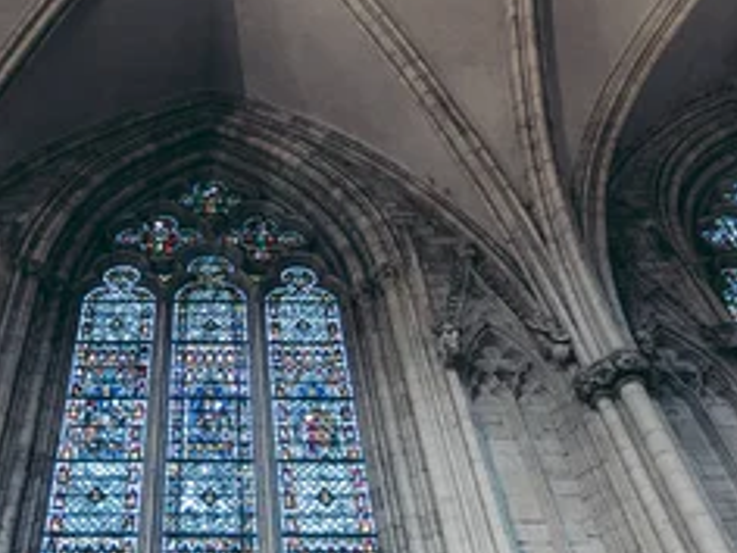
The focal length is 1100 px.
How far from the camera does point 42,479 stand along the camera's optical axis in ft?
27.3

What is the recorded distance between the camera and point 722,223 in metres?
12.3

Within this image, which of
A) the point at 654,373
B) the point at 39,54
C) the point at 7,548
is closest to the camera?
the point at 7,548

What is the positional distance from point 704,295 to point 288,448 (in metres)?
4.19

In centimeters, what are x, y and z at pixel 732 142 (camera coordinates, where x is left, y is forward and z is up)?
(-397, 1298, 147)

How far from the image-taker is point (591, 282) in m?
9.78

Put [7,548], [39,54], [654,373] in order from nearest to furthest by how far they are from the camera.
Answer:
1. [7,548]
2. [654,373]
3. [39,54]

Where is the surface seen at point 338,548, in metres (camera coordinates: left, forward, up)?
(0.23, 8.07, -2.01)

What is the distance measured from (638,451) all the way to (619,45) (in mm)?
5414

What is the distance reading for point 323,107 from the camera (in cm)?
1250

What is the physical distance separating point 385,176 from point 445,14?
1.80 m

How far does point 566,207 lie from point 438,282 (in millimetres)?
1414

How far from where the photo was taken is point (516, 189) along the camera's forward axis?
36.5 feet

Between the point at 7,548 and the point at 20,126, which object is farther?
the point at 20,126

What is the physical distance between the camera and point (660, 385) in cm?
932

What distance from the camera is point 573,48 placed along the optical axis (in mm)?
11994

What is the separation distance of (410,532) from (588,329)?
2490mm

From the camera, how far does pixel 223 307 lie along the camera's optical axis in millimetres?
10636

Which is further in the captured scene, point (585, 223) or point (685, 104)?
point (685, 104)

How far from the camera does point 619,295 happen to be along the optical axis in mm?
10287

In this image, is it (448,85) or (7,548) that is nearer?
(7,548)

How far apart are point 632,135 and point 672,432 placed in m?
4.51

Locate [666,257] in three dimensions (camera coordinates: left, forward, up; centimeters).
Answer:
(-280, 1104, 16)
